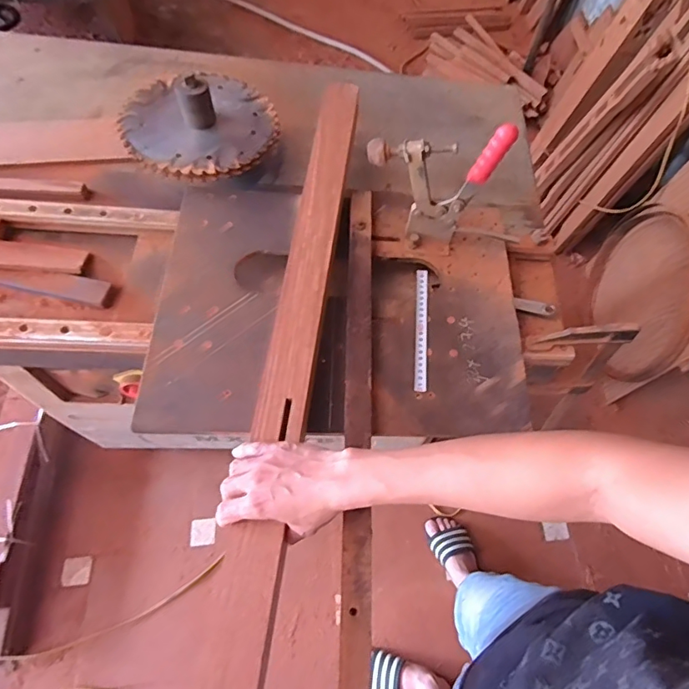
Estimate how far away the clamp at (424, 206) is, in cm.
67.7
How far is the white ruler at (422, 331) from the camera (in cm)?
71.3
